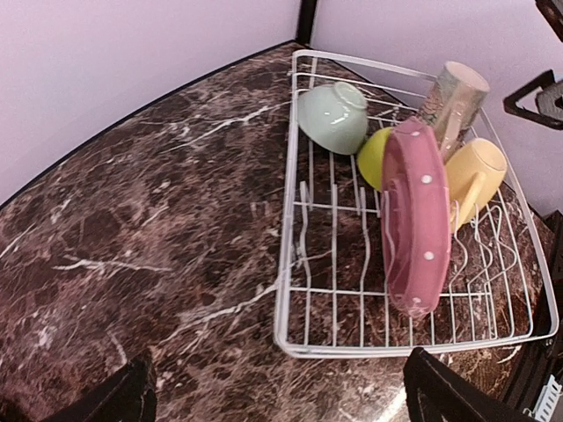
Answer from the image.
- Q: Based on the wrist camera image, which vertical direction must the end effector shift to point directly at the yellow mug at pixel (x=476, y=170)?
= up
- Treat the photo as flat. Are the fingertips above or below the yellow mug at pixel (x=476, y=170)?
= below
